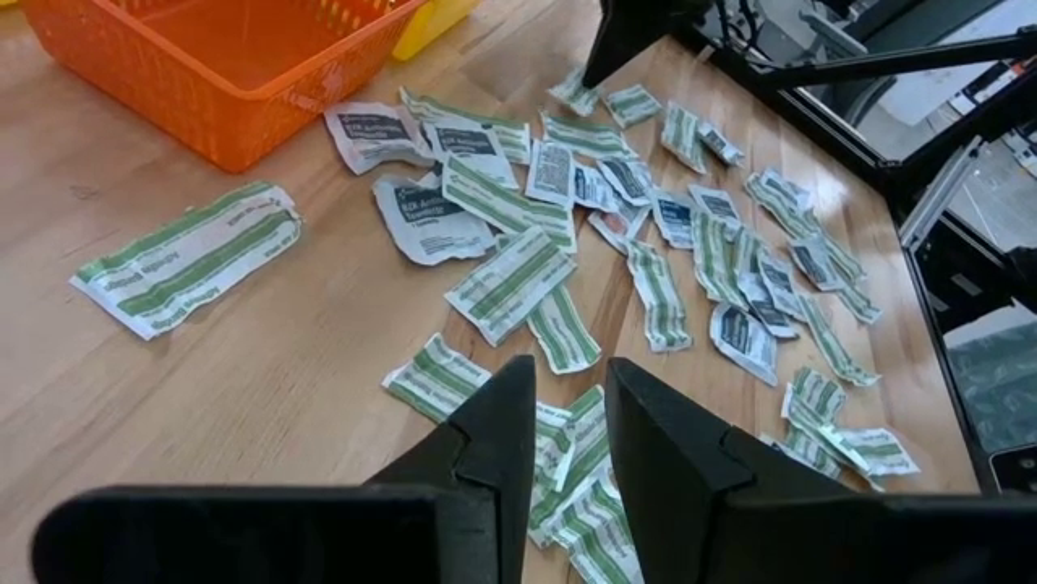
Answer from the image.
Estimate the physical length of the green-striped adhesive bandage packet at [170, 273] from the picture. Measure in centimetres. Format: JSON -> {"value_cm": 8.2}
